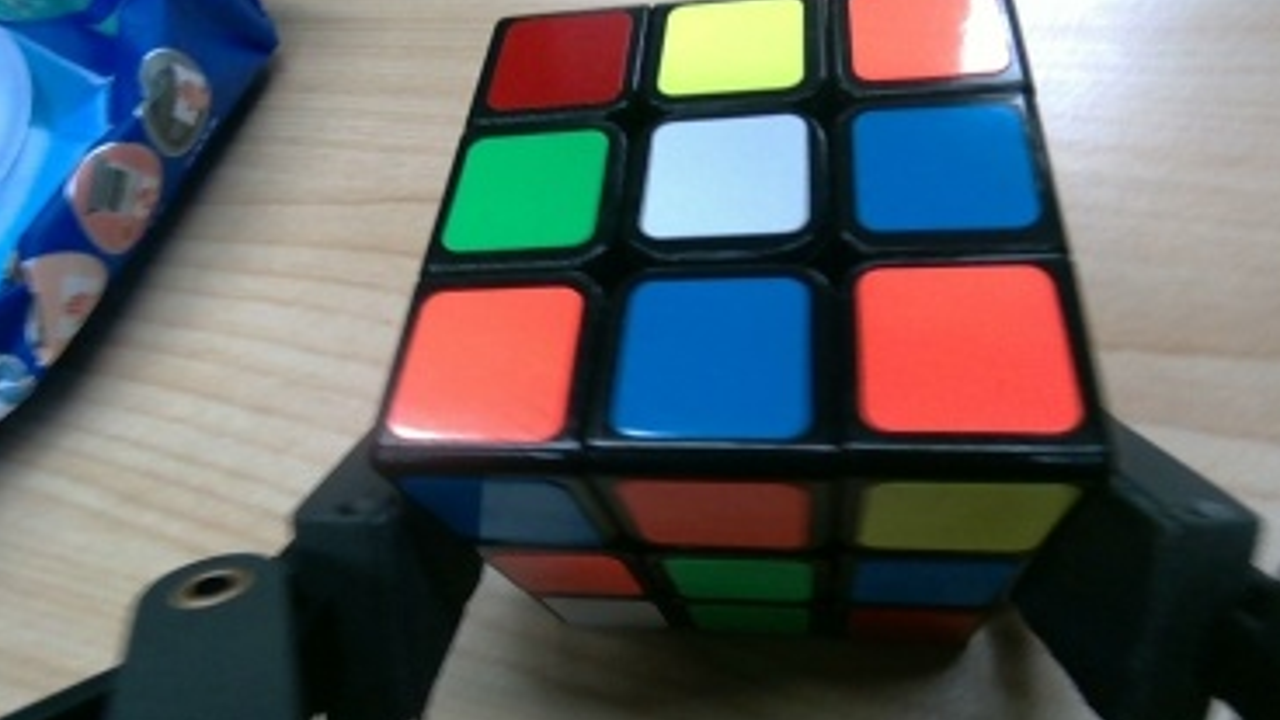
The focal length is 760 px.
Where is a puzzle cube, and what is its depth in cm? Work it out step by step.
Position in the image: (735, 311)
Edge pixels: (403, 357), (1075, 300)
Size in pixels = √((1075 − 403)² + (357 − 300)²) = 674 px
True size ≈ 5.0 cm
Depth = focal length × true size / size in pixels = 760 × 5.0 / 674 = 5.6 cm
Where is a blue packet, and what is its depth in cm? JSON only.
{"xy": [57, 189], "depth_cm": 14.1}
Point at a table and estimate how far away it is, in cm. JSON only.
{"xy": [1257, 172], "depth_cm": 12.5}
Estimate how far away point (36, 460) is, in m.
0.14
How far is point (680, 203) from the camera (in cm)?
6.2
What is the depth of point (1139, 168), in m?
0.13
